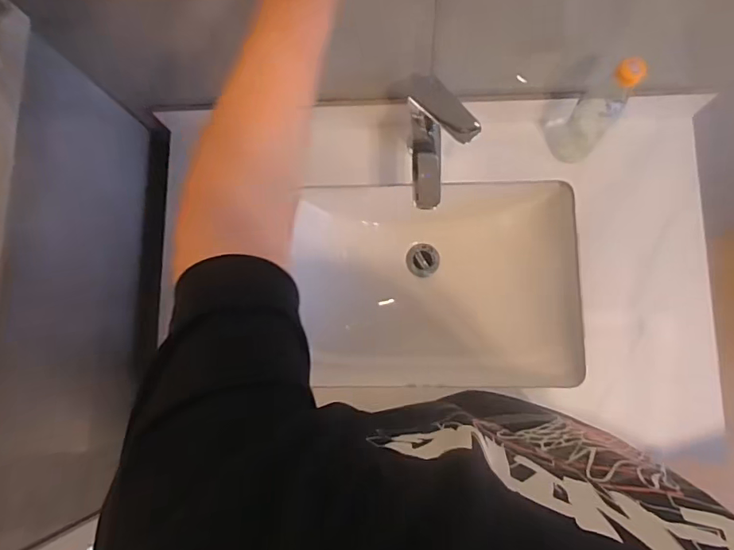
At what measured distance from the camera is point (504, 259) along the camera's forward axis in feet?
2.611

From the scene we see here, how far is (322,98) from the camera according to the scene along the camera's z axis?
0.690 m

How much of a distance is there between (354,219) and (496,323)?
289 mm

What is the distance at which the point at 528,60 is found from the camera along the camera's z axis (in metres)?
0.670

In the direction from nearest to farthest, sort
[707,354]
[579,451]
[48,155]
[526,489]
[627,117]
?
[526,489], [579,451], [48,155], [707,354], [627,117]

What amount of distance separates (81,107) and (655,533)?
77.4 centimetres

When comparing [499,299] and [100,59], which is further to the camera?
[499,299]

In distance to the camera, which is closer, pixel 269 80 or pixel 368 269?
pixel 269 80

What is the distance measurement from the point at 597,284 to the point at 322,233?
42.5cm

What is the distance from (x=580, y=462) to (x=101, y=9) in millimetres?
741

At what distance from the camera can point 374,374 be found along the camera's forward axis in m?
0.809

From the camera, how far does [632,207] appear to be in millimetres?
716

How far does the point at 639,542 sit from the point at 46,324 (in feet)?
2.028

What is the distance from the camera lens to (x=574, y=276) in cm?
71.7

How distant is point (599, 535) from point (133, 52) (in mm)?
773

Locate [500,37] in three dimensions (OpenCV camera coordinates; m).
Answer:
(0.182, -0.322, 0.666)

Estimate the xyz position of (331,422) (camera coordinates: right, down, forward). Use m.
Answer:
(-0.024, 0.100, 0.335)

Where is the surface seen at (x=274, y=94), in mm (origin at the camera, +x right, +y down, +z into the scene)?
(-69, -136, 374)

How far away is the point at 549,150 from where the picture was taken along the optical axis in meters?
0.741

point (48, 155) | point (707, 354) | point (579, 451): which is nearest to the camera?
point (579, 451)

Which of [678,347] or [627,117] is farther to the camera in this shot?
[627,117]

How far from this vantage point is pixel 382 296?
0.833 metres

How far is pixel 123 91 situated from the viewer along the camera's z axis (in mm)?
703
